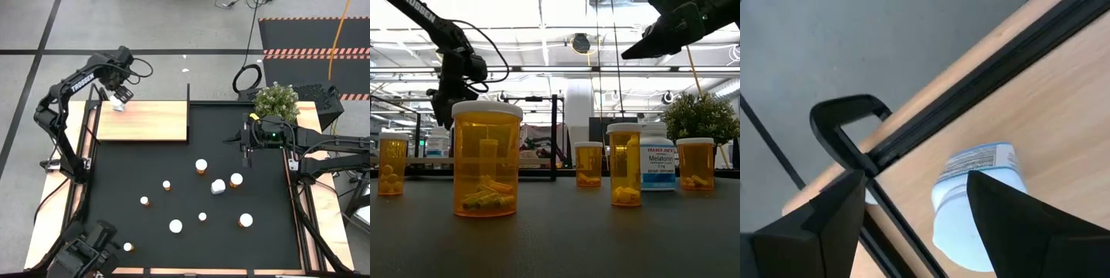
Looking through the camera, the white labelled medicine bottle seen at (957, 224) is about 0.110m away.
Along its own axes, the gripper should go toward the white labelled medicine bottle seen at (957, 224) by 0.019m right and 0.017m down.
